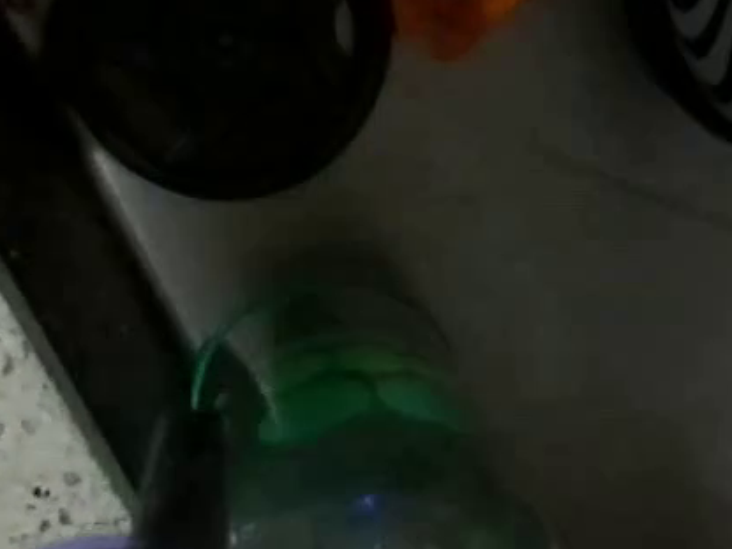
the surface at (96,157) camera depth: 17.0 in
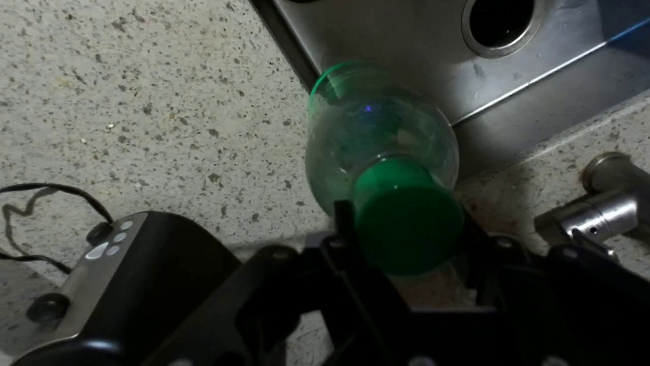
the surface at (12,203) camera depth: 17.0 in
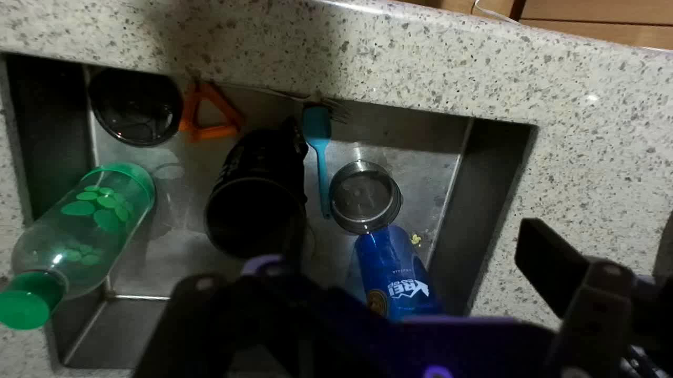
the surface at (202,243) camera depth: 24.0 in
